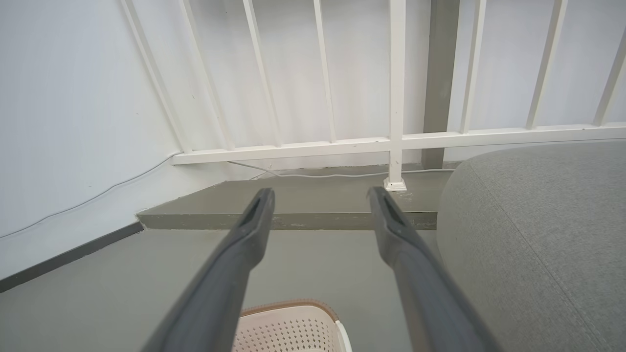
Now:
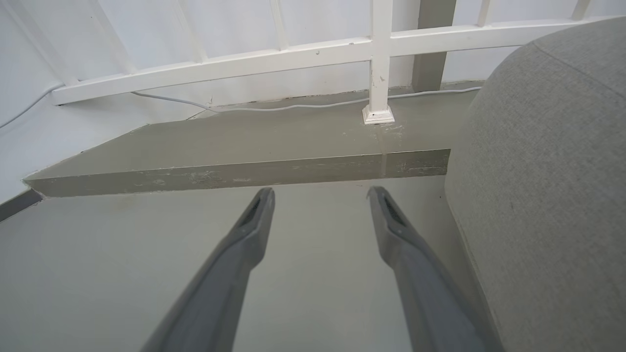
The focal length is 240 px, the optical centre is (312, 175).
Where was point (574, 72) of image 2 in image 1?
[477, 178]
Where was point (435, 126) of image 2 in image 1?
[436, 195]
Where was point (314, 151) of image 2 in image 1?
[350, 208]
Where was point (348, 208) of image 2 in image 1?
[373, 249]
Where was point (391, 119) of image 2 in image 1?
[404, 188]
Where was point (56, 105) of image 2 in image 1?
[172, 165]
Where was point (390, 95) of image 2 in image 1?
[404, 170]
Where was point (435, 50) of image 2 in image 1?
[433, 146]
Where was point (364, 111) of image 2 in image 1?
[384, 181]
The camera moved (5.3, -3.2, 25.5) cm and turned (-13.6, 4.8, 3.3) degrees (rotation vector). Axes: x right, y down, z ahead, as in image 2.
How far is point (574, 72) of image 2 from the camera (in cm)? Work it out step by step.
In image 1: (477, 178)
Lens distortion: too large to triangulate
Depth by eye ≈ 16.8 cm
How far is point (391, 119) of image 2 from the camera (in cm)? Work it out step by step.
In image 1: (404, 188)
Lens distortion: small
With the camera's turn undone = (404, 188) rotated by (13.6, -4.8, -3.3) degrees = (382, 126)
Shift in x = 382 - 391 = -9 px, too small to triangulate
Depth by eye ≈ 58.0 cm
